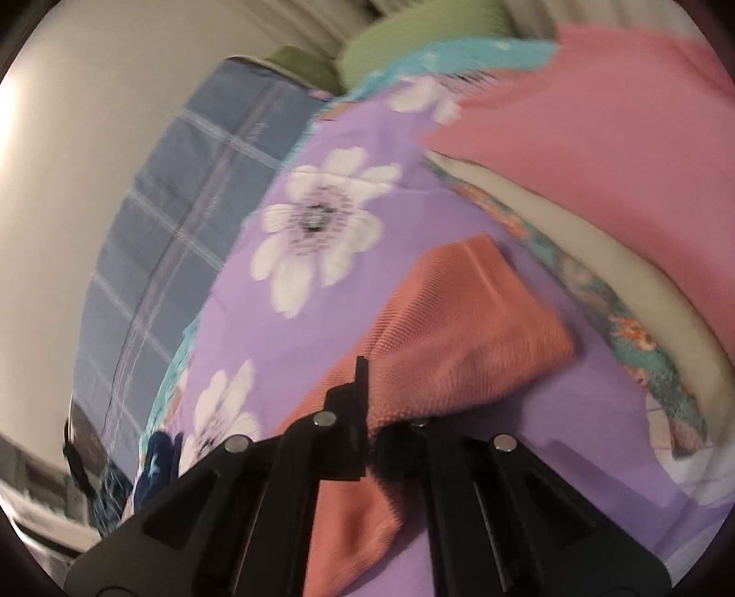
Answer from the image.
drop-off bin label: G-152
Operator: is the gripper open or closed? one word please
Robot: closed
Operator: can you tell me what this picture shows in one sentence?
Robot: a black gripper is holding a piece of orange-pink ribbed fabric over a purple sheet with big white flowers, with more cloth around it.
Operator: Estimate the distance from the camera to pixel <432, 201>. In m, please. No need to be exact. Just the number.
Robot: 0.24
Operator: What depth would a depth sensor at the camera report for pixel <375, 445>? In m, please. No need to be exact. Just the number.
Robot: 0.08
Operator: what is distance of the spot located at <460, 331> to the camera
In m, please. No need to be exact. Just the number.
Robot: 0.11
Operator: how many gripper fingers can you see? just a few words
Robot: two fingers
Operator: Looking at this photo, what's the depth of pixel <204, 209>? In m, please. No need to be exact. Just the number.
Robot: 0.68
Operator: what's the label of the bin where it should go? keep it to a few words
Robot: G-152
